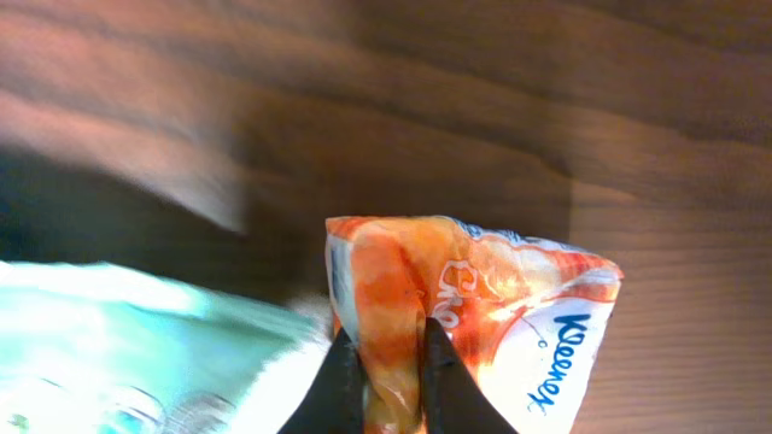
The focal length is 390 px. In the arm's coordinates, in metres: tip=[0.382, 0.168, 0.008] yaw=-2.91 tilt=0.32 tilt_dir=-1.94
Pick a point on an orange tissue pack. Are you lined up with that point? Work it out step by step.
Orange tissue pack: pixel (484, 300)
Where the gripper would land: (381, 359)
Error right in the image ≈ 0.023 m
Error up in the image ≈ 0.016 m
Image right, in the arm's axes = (cos(yaw), sin(yaw)) = (cos(-2.91), sin(-2.91)) = (-0.973, -0.230)
Image up, in the arm's axes = (-sin(yaw), cos(yaw)) = (0.230, -0.973)
Move = error right × image right + error up × image up = 0.023 × (-0.973, -0.230) + 0.016 × (0.230, -0.973) = (-0.019, -0.021) m
Goal = tip + move = (0.382, 0.168) + (-0.019, -0.021) = (0.363, 0.147) m
Distance to move = √((-0.019)² + (-0.021)²) = 0.028 m
Lined up (within 0.02 m)? 0.028 ≥ 0.02, so no
